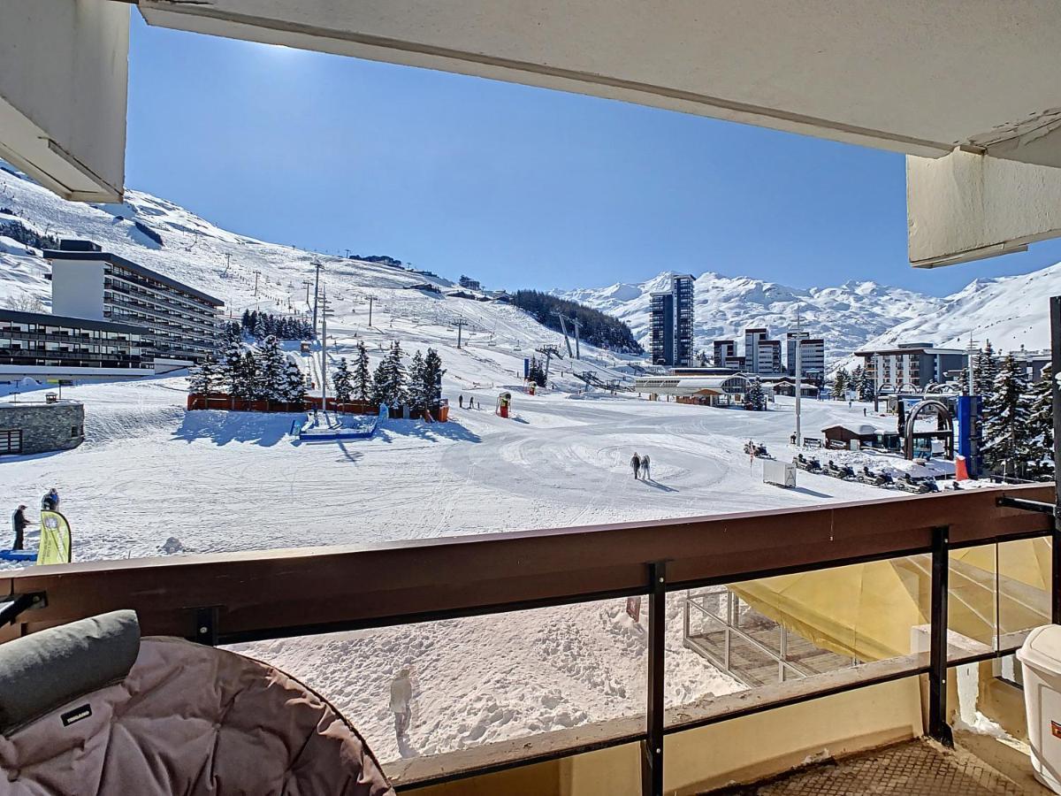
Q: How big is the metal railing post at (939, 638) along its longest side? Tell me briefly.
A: The longest measurement of the metal railing post at (939, 638) is around 0.81 m.
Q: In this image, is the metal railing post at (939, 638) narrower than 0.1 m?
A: yes
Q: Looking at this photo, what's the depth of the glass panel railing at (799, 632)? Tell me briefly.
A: Looking through the camera, the glass panel railing at (799, 632) is about 2.35 m away.
